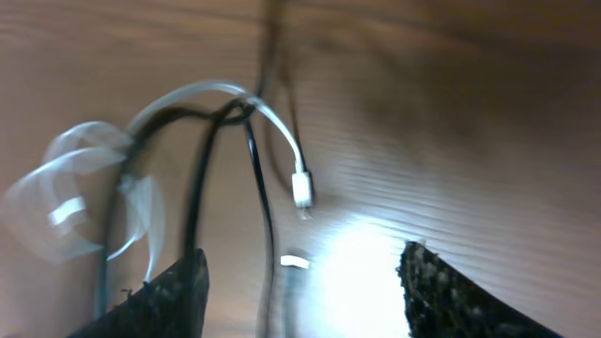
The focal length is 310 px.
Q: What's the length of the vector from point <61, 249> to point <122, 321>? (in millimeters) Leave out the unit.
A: 355
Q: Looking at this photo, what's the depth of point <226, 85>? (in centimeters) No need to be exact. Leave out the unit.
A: 21
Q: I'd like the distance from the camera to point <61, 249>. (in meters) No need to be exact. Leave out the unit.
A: 0.33
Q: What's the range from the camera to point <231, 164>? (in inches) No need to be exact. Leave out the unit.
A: 8
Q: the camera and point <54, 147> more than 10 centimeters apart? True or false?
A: True.
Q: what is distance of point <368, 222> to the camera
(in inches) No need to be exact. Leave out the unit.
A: 7
